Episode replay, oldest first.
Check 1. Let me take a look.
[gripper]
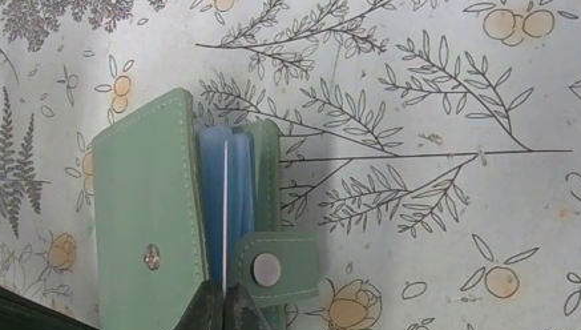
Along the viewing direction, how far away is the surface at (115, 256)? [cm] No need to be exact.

From where the picture was taken, the surface at (115, 256) is about 20 cm away.

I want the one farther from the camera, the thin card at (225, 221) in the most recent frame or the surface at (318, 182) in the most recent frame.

For the thin card at (225, 221) in the most recent frame versus the surface at (318, 182) in the most recent frame, the deeper object is the surface at (318, 182) in the most recent frame.

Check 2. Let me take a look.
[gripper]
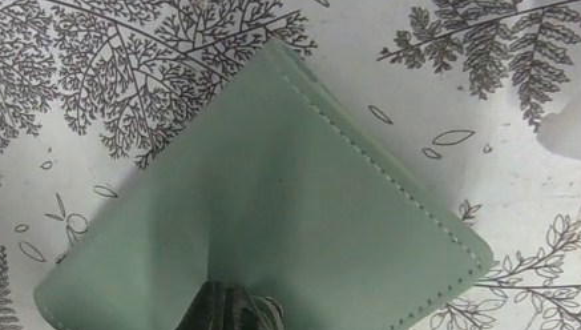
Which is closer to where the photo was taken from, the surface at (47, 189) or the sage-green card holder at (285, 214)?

Of the surface at (47, 189) and the sage-green card holder at (285, 214), the lower depth value goes to the sage-green card holder at (285, 214).

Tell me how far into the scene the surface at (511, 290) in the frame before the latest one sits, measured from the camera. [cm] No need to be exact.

The depth of the surface at (511, 290) in the frame before the latest one is 17 cm.

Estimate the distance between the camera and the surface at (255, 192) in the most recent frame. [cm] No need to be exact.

The range from the camera to the surface at (255, 192) in the most recent frame is 14 cm.

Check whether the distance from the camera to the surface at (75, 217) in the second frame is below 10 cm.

Nope

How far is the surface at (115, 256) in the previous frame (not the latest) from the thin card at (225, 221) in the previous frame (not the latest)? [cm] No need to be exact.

The estimated distance from the thin card at (225, 221) in the previous frame (not the latest) to the surface at (115, 256) in the previous frame (not the latest) is 5 cm.

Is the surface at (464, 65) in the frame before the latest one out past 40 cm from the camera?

Nope

